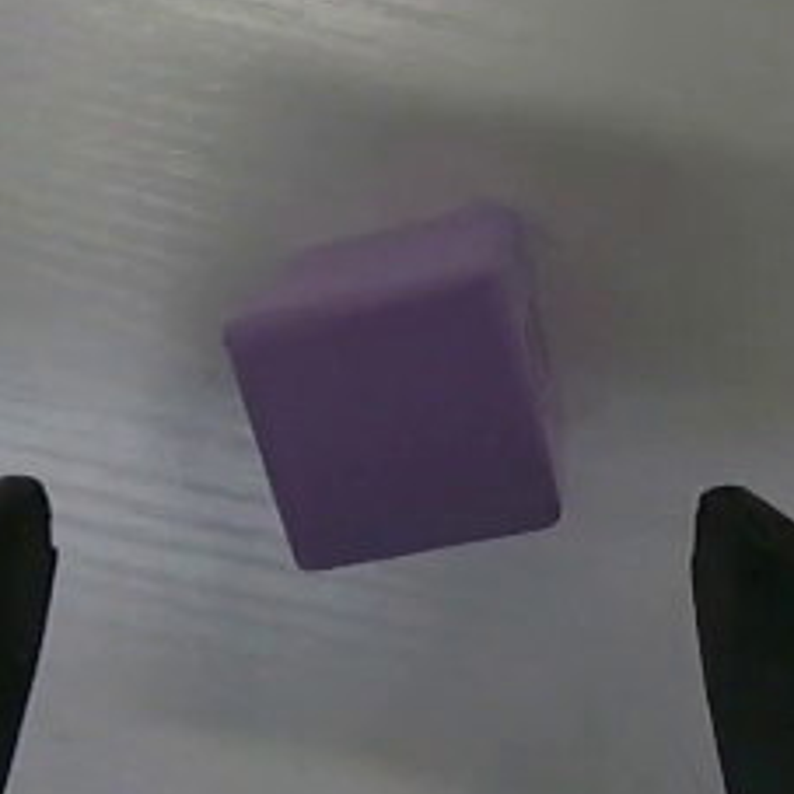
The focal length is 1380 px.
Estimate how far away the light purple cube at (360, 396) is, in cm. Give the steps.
True size ≈ 3.2 cm
Edge pixels: (249, 417), (544, 362)
Size in pixels = √((544 - 249)² + (417 - 362)²) = 300 px
Distance from the camera = focal length × true size / size in pixels = 1380 × 3.2 / 300 = 14.7 cm
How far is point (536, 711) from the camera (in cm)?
18.5
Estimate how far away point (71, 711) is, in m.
0.194
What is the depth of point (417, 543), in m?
0.148
